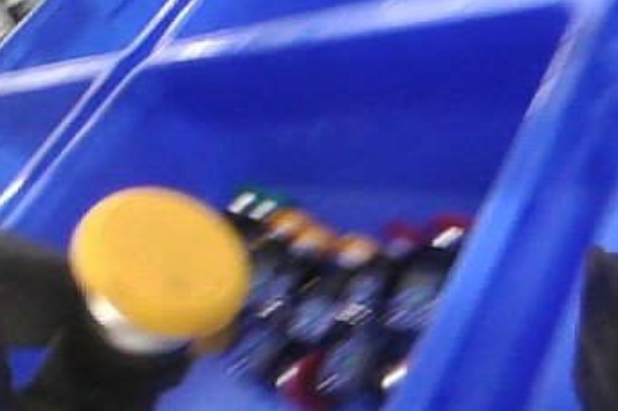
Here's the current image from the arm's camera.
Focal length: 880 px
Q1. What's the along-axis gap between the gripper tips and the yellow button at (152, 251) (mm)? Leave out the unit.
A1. 69

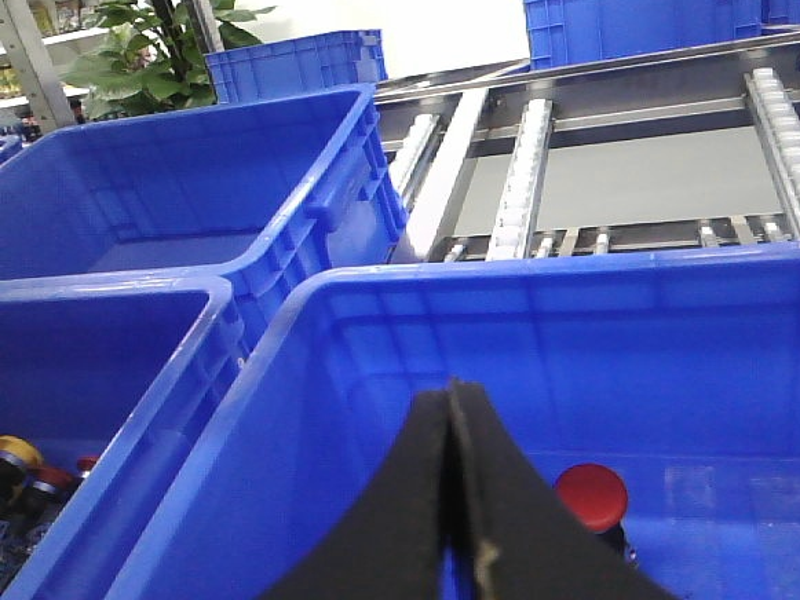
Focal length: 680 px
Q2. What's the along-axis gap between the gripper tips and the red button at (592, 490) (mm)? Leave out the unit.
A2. 196

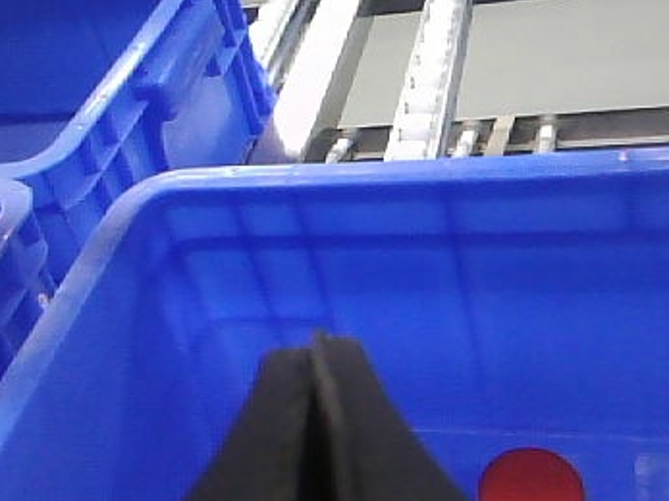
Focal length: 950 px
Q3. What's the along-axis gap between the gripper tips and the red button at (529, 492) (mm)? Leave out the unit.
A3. 193

